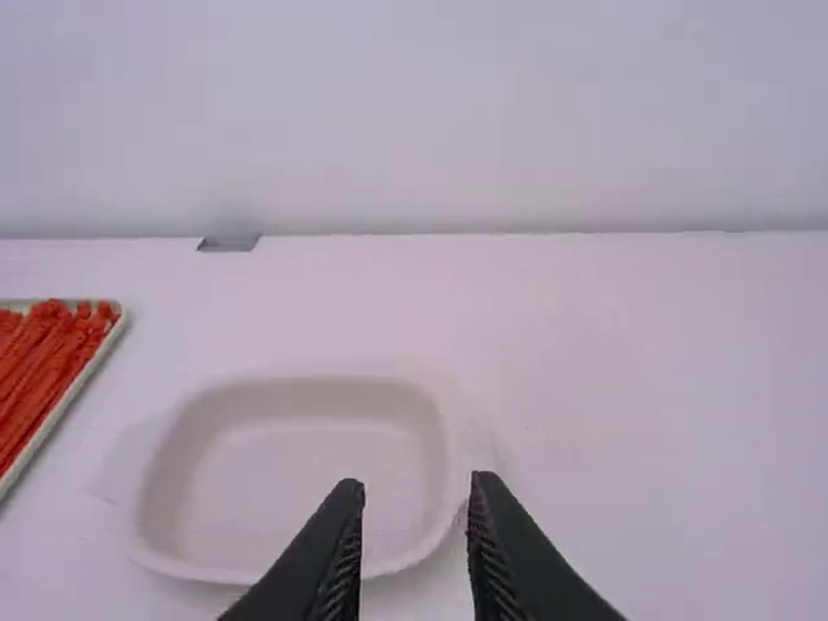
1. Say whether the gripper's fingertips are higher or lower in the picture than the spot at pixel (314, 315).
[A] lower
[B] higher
[A]
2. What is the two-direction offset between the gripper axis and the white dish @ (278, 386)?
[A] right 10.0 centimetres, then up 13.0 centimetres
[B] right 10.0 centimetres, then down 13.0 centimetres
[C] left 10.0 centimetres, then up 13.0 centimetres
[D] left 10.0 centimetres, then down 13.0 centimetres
[D]
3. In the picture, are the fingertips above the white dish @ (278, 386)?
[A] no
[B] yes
[A]
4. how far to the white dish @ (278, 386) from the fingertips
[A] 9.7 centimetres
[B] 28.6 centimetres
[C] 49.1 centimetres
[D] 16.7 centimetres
[B]
